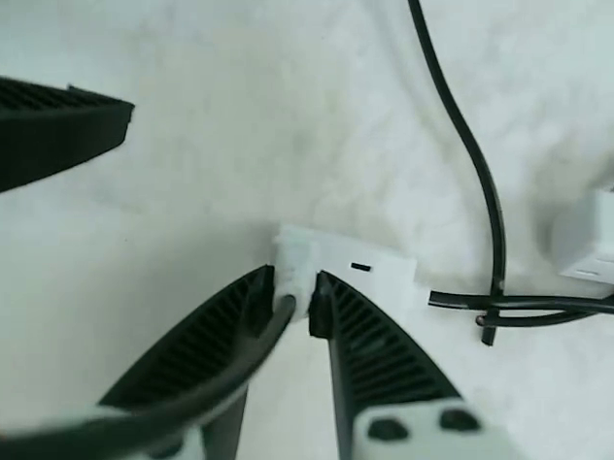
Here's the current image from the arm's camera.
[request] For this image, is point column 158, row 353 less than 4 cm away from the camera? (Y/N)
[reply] N.
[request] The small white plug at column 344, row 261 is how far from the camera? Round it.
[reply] About 16 cm.
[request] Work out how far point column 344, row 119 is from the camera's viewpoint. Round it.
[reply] About 16 cm.
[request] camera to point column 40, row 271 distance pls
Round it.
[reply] About 16 cm.
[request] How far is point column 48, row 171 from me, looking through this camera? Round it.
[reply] About 9 cm.
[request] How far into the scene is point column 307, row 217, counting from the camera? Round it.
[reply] About 16 cm.
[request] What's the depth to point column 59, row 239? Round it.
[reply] About 16 cm.
